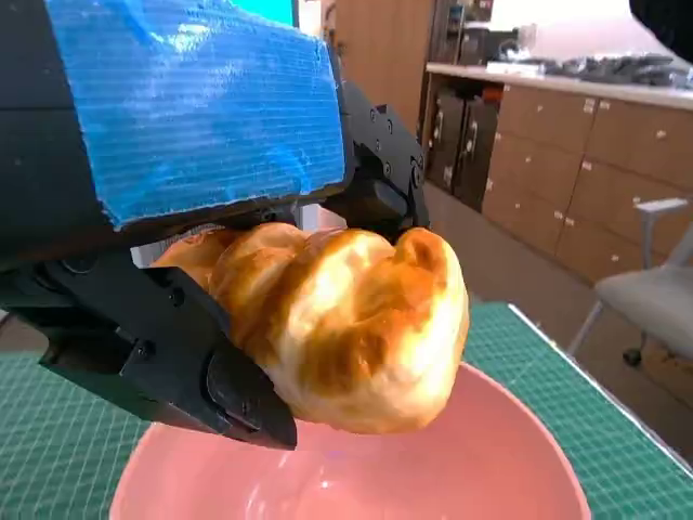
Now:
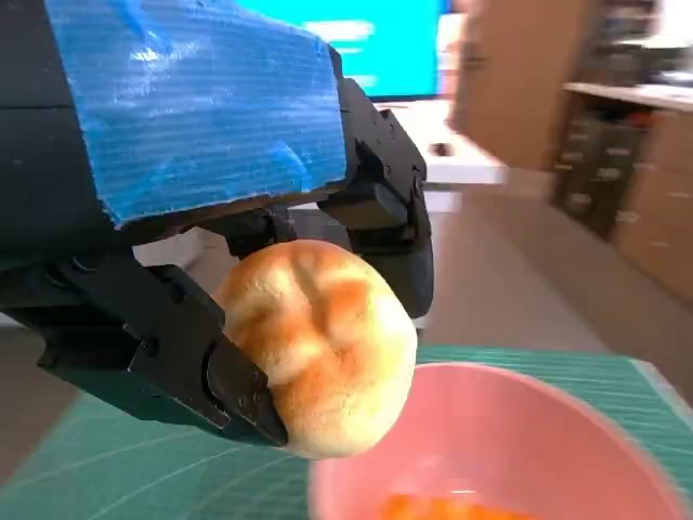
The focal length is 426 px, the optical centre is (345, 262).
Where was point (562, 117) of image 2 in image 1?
[426, 97]
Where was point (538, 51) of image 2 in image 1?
[397, 34]
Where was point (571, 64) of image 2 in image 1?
[428, 47]
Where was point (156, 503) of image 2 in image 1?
out of view
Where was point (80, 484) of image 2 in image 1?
out of view
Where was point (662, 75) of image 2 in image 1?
[504, 54]
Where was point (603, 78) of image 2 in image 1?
[456, 59]
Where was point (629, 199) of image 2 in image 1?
[490, 168]
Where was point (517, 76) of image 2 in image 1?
[380, 59]
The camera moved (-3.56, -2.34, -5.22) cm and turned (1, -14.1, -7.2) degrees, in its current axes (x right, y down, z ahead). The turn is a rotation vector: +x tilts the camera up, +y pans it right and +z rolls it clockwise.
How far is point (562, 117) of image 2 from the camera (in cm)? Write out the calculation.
Match in image 1: (426, 97)
Lens distortion: small
Corrected for the turn = (426, 97) rotated by (-1, 14.1, 7.2) degrees = (563, 111)
Shift in y = 111 − 117 = -6 px, too small to triangulate
Depth ≈ 315.2 cm
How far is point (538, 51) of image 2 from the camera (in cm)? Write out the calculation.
Match in image 1: (397, 34)
Lens distortion: small
Corrected for the turn = (397, 34) rotated by (-1, 14.1, 7.2) degrees = (538, 43)
Shift in y = 43 − 51 = -8 px, too small to triangulate
Depth ≈ 314.7 cm
